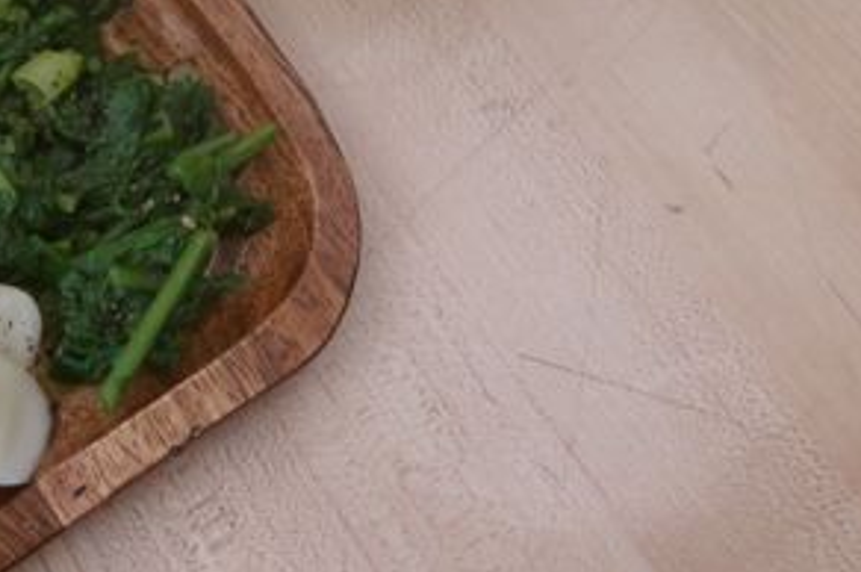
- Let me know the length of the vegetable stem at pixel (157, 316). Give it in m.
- The longest measurement of the vegetable stem at pixel (157, 316) is around 0.042 metres.
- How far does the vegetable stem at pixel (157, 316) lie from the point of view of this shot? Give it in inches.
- From where the picture was taken, the vegetable stem at pixel (157, 316) is about 19.0 inches away.
